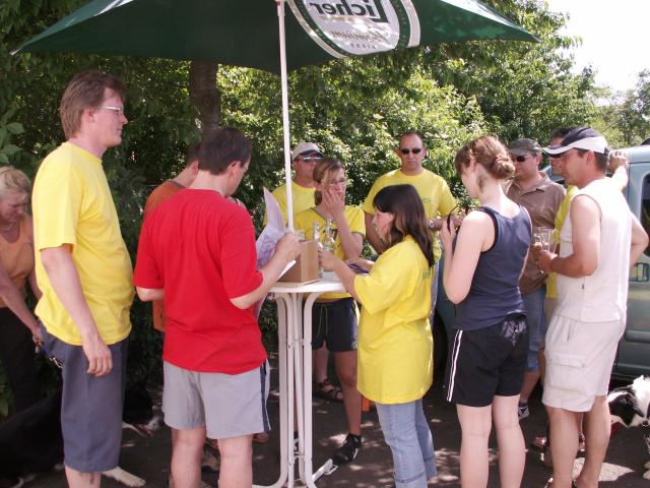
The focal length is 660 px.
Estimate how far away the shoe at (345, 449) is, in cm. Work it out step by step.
Opposite edges: (359, 435), (338, 465)
True size parallel to the image plane ≈ 20.9 cm
Apparent size = √((359 − 338)² + (465 − 435)²) = 37 px
Depth = focal length × true size ÷ apparent size = 660 × 20.9 ÷ 37 = 372.8 cm
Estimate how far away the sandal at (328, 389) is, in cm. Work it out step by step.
Opposite edges: (313, 384), (342, 395)
True size parallel to the image plane ≈ 22.2 cm
Apparent size = √((342 − 313)² + (395 − 384)²) = 31 px
Depth = focal length × true size ÷ apparent size = 660 × 22.2 ÷ 31 = 472.6 cm
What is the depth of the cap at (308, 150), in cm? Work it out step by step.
Opposite edges: (291, 153), (320, 150)
True size parallel to the image plane ≈ 18.3 cm
Apparent size = √((320 − 291)² + (153 − 150)²) = 29 px
Depth = focal length × true size ÷ apparent size = 660 × 18.3 ÷ 29 = 416.5 cm
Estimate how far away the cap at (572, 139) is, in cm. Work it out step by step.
Opposite edges: (544, 149), (608, 146)
True size parallel to the image plane ≈ 29.3 cm
Apparent size = √((608 − 544)² + (149 − 146)²) = 64 px
Depth = focal length × true size ÷ apparent size = 660 × 29.3 ÷ 64 = 302.2 cm
